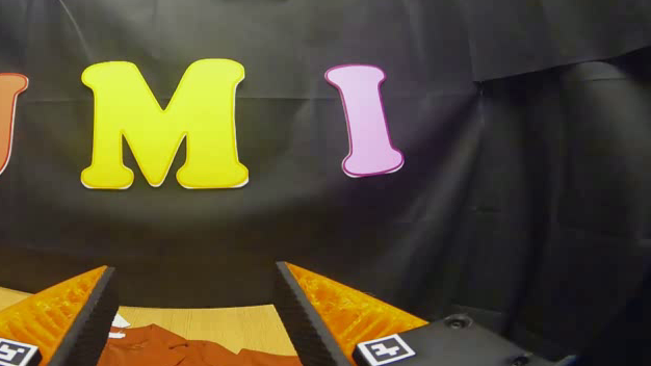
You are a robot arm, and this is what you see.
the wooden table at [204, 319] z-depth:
69 cm.
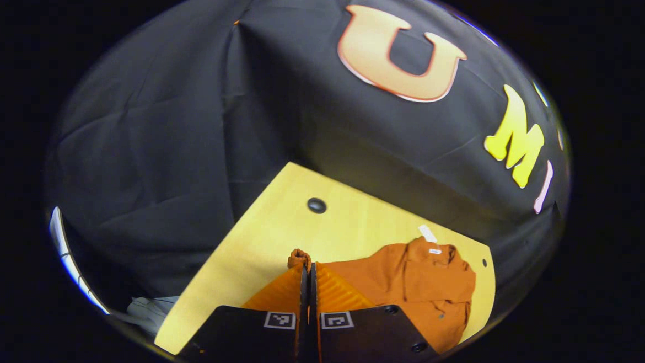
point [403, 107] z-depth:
35 cm.
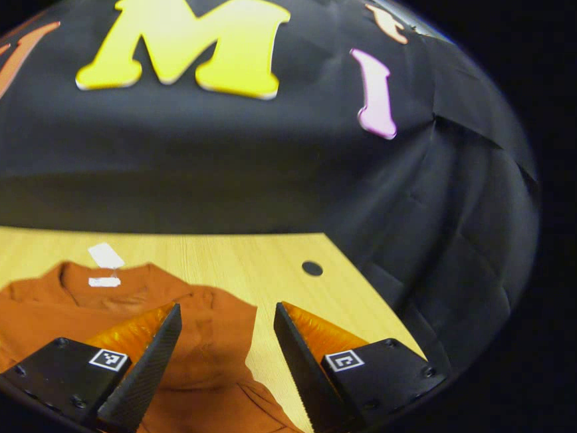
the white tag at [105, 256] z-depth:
26 cm.
